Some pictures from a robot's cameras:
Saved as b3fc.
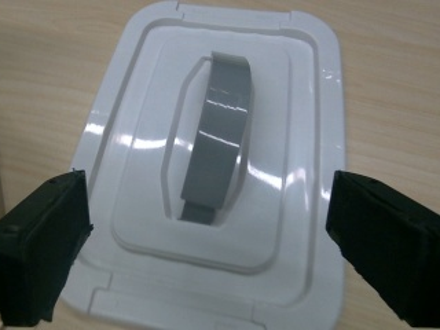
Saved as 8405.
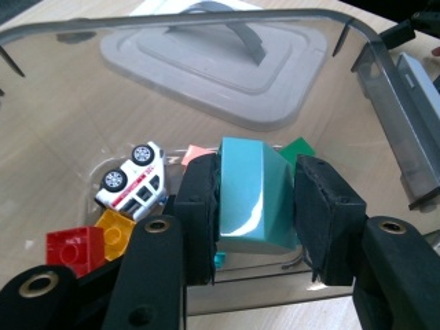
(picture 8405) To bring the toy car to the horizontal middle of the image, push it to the right.
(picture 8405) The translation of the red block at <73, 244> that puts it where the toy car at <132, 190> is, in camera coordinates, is 0.032 m to the right, 0.034 m up and 0.024 m forward.
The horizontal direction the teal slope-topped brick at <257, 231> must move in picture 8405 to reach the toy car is left.
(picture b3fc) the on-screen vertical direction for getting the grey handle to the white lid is up
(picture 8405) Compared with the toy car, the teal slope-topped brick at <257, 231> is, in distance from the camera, closer.
